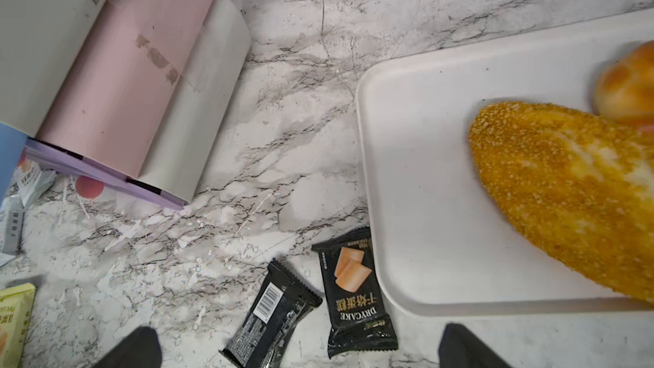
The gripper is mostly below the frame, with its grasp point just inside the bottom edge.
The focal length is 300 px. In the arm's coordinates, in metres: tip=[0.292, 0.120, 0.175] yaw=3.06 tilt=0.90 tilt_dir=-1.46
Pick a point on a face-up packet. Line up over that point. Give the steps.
Face-up packet: pixel (358, 300)
Where the gripper would land: (344, 329)
Error right in the picture ≈ 0.012 m
Error up in the picture ≈ 0.020 m
Picture right, in the arm's axes = (cos(yaw), sin(yaw)) = (cos(3.06), sin(3.06)) = (-0.997, 0.082)
Picture up, in the arm's axes = (-sin(yaw), cos(yaw)) = (-0.082, -0.997)
Move = error right * picture right + error up * picture up = 0.012 * (-0.997, 0.082) + 0.020 * (-0.082, -0.997) = (-0.014, -0.019) m
Target = tip + move = (0.292, 0.120) + (-0.014, -0.019) = (0.278, 0.101) m
Distance to move = sqrt((-0.014)^2 + (-0.019)^2) = 0.024 m
Lined up before moving (within 0.02 m)? 0.024 >= 0.02, so no
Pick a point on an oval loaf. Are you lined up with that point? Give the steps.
Oval loaf: pixel (601, 204)
Where the gripper would land: (344, 329)
Error right in the picture ≈ 0.160 m
Error up in the picture ≈ 0.066 m
Picture right, in the arm's axes = (cos(yaw), sin(yaw)) = (cos(3.06), sin(3.06)) = (-0.997, 0.082)
Picture up, in the arm's axes = (-sin(yaw), cos(yaw)) = (-0.082, -0.997)
Move = error right * picture right + error up * picture up = 0.160 * (-0.997, 0.082) + 0.066 * (-0.082, -0.997) = (-0.165, -0.053) m
Target = tip + move = (0.292, 0.120) + (-0.165, -0.053) = (0.127, 0.067) m
Distance to move = sqrt((-0.165)^2 + (-0.053)^2) = 0.173 m
Lined up (within 0.02 m)? 0.173 >= 0.02, so no
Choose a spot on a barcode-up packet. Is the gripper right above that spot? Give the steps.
Barcode-up packet: pixel (271, 328)
Where the gripper would land: (344, 329)
Error right in the picture ≈ -0.059 m
Error up in the picture ≈ 0.000 m
Picture right, in the arm's axes = (cos(yaw), sin(yaw)) = (cos(3.06), sin(3.06)) = (-0.997, 0.082)
Picture up, in the arm's axes = (-sin(yaw), cos(yaw)) = (-0.082, -0.997)
Move = error right * picture right + error up * picture up = -0.059 * (-0.997, 0.082) + 0.000 * (-0.082, -0.997) = (0.059, -0.005) m
Target = tip + move = (0.292, 0.120) + (0.059, -0.005) = (0.351, 0.115) m
Distance to move = sqrt(0.059^2 + (-0.005)^2) = 0.059 m
Lined up (within 0.02 m)? 0.059 >= 0.02, so no
